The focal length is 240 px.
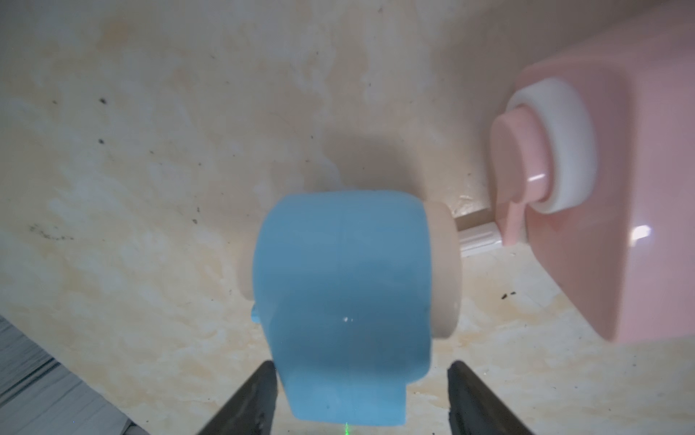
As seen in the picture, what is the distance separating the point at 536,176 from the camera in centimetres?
6.3

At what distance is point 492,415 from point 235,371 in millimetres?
189

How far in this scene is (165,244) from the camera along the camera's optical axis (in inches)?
5.32

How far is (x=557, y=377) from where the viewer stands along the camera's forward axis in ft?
0.515

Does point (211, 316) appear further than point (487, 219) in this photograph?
Yes

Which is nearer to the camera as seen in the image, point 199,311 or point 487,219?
point 487,219

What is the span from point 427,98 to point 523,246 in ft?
0.257

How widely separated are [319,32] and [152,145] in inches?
3.42

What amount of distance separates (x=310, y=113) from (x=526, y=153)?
0.074m

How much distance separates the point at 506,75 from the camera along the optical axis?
0.276 feet

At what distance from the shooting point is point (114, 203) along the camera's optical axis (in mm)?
125

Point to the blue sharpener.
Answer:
(346,287)

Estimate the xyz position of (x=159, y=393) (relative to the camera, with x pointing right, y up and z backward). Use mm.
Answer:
(-178, -136, -218)

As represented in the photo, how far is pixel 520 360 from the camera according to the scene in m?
0.153

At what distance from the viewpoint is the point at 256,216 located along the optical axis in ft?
0.398

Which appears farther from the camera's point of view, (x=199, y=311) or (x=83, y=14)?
(x=199, y=311)

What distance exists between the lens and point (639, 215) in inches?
1.95

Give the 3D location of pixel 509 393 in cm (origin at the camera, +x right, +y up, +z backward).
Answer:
(10.7, -10.6, -17.0)
